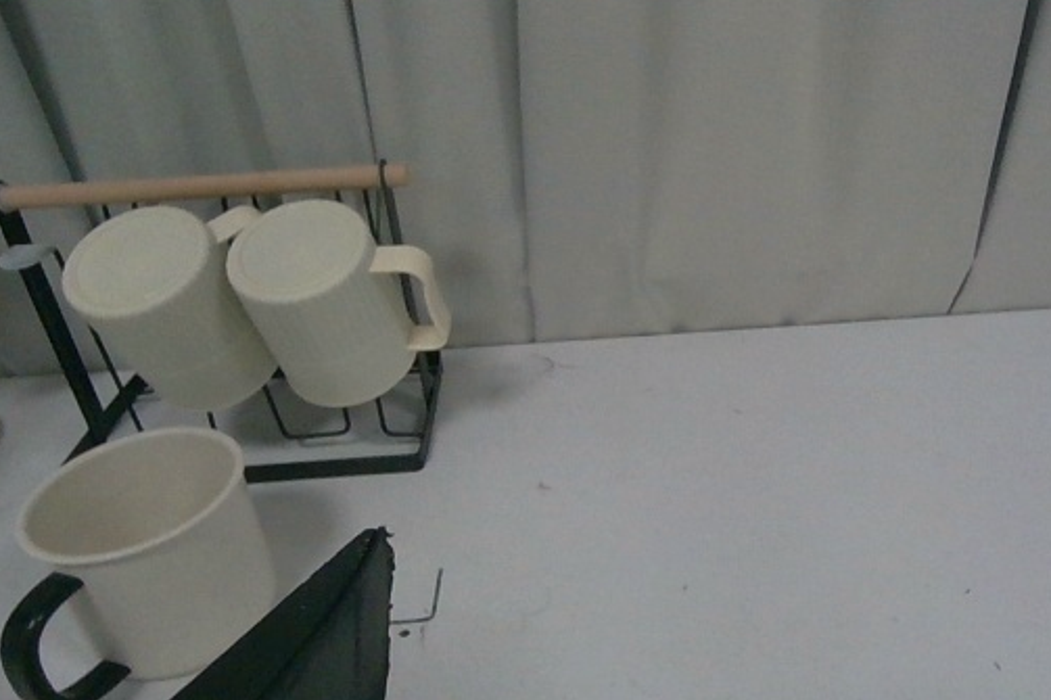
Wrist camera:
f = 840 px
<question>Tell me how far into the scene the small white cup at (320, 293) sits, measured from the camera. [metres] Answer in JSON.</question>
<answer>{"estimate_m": 0.426}</answer>
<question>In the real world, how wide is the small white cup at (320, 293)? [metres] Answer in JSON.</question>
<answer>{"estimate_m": 0.093}</answer>
